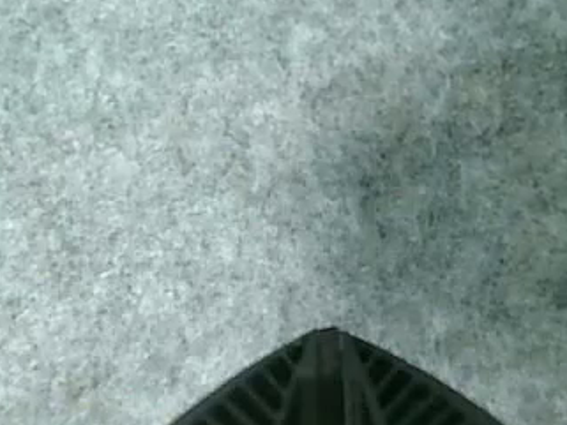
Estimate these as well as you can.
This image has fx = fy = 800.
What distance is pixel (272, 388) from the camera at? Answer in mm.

112 millimeters.

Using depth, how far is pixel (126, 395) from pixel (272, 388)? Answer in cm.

5.2 centimeters.

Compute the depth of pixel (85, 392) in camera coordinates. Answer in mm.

156 millimeters.

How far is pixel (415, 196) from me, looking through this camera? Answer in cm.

14.3 centimeters.

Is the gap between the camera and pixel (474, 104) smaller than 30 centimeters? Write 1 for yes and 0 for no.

1

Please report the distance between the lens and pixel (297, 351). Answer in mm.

121 millimeters.

